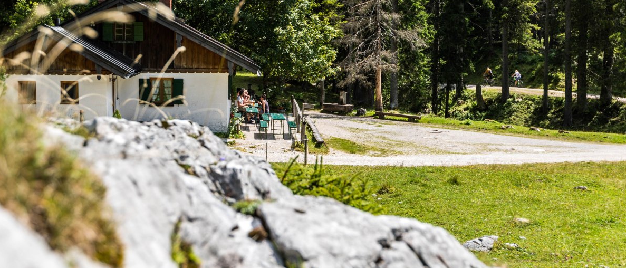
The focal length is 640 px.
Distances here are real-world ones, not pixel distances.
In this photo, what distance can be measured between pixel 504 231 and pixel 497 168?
8.39 metres

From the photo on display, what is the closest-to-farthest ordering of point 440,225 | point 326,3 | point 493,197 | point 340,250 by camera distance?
point 340,250 < point 440,225 < point 493,197 < point 326,3

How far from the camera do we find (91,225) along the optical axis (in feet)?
12.3

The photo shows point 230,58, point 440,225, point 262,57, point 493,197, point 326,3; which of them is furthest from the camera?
point 326,3

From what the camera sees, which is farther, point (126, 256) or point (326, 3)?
point (326, 3)

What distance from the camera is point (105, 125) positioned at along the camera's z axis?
6.08m

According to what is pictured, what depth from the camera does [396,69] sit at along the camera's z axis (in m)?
44.7

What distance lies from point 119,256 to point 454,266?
3496 mm

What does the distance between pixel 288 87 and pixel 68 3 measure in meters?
51.4

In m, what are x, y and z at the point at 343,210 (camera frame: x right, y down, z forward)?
(0.30, 0.74, 6.25)

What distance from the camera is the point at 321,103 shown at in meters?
47.8

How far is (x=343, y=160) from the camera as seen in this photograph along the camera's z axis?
2494 centimetres

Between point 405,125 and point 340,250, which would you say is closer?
point 340,250

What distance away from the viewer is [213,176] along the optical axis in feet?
21.2

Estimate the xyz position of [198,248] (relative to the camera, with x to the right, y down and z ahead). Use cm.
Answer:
(-91, 91, 503)

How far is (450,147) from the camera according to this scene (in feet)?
99.8

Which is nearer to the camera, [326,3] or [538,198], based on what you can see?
[538,198]

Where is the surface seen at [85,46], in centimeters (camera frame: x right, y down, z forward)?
(-939, -363, 2597)

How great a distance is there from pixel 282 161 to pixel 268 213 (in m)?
17.3

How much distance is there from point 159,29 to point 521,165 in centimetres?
1675

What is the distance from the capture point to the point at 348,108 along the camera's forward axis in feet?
146

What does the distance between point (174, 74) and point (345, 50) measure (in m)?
23.5

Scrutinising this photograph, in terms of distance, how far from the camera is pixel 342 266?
5.46 m
